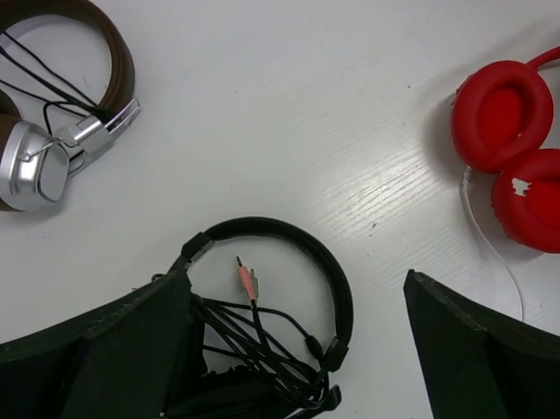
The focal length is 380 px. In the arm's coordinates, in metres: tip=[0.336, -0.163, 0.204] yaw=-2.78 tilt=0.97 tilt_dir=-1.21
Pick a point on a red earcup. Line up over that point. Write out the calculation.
Red earcup: at (548, 192)
Going straight down, the gripper lands at: (304, 274)
Error right in the image: about 0.197 m
Error up in the image: about 0.063 m
Image right, in the arm's axes = (cos(yaw), sin(yaw)) = (cos(-2.78), sin(-2.78)) = (-0.935, -0.354)
Image up, in the arm's axes = (-sin(yaw), cos(yaw)) = (0.354, -0.935)
Move = error right * image right + error up * image up = 0.197 * (-0.935, -0.354) + 0.063 * (0.354, -0.935) = (-0.162, -0.129) m
New position = tip + move = (0.336, -0.163) + (-0.162, -0.129) = (0.174, -0.292) m
Length of the move = sqrt((-0.162)^2 + (-0.129)^2) = 0.207 m
Lined up to begin with (within 0.02 m)? 0.207 >= 0.02, so no
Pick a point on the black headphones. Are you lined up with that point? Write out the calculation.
Black headphones: at (228, 412)
Going straight down, the gripper lands at: (304, 274)
Error right in the image: about -0.055 m
Error up in the image: about -0.099 m
Image right, in the arm's axes = (cos(yaw), sin(yaw)) = (cos(-2.78), sin(-2.78)) = (-0.935, -0.354)
Image up, in the arm's axes = (-sin(yaw), cos(yaw)) = (0.354, -0.935)
Move = error right * image right + error up * image up = -0.055 * (-0.935, -0.354) + (-0.099) * (0.354, -0.935) = (0.016, 0.112) m
New position = tip + move = (0.336, -0.163) + (0.016, 0.112) = (0.352, -0.051) m
Length of the move = sqrt(0.016^2 + 0.112^2) = 0.113 m
Lined up (within 0.02 m)? 0.113 >= 0.02, so no
